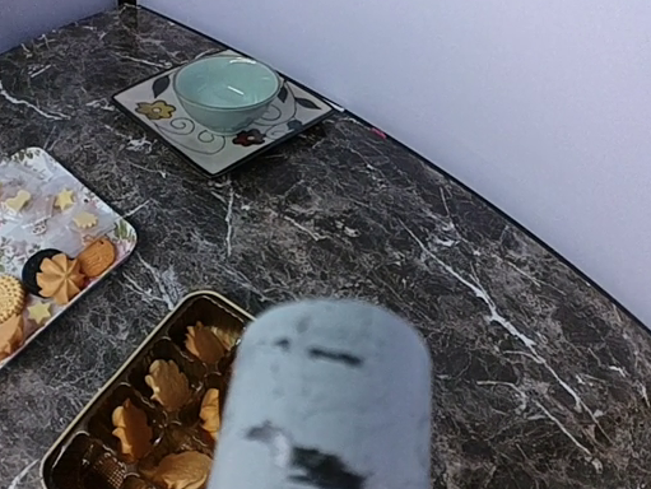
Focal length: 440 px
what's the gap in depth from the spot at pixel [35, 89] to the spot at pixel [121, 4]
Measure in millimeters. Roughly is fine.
About 236 mm.

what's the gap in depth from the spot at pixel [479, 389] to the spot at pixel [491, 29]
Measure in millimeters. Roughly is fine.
About 64 mm.

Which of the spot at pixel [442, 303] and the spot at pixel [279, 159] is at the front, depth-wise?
The spot at pixel [442, 303].

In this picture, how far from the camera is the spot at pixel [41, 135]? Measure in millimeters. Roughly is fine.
About 445 mm.

